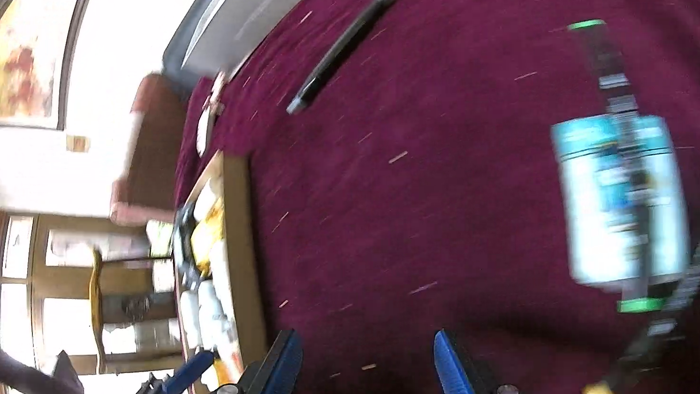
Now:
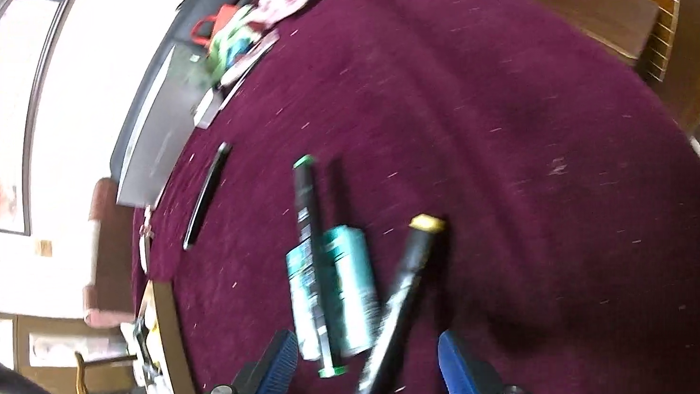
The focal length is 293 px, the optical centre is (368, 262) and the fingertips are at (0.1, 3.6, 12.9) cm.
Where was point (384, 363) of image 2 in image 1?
[690, 301]
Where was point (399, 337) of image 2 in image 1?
out of view
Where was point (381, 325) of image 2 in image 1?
[697, 251]
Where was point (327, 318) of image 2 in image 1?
[648, 225]
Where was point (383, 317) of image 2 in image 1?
out of view
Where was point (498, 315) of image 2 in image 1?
out of view
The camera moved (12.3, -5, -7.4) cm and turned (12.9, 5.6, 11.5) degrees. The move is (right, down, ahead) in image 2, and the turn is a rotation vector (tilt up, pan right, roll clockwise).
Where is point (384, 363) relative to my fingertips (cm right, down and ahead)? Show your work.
In image 1: (690, 301)
Lens distortion: too large to triangulate
Estimated depth ≈ 15.2 cm
Right of the camera ≈ 0.9 cm
Down from the camera ≈ 5.5 cm
From the fingertips = (right, down, depth) − fingertips = (0.9, 5.5, 15.2) − (0.1, 3.6, 12.9) = (0.8, 1.9, 2.3) cm
Would the fingertips close on that exact spot? no
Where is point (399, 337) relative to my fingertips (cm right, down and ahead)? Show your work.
In image 1: out of view, so can't triangulate
Estimated depth ≈ 15.0 cm
Right of the camera = (x − centre x) × depth ÷ focal length = (399 − 368) × 15.0 ÷ 293 = 1.6 cm
Down from the camera = (y − centre y) × depth ÷ focal length = (337 − 262) × 15.0 ÷ 293 = 3.8 cm
From the fingertips = (right, down, depth) − fingertips = (1.6, 3.8, 15.0) − (0.1, 3.6, 12.9) = (1.5, 0.2, 2.1) cm
Would the fingertips close on that exact spot? no
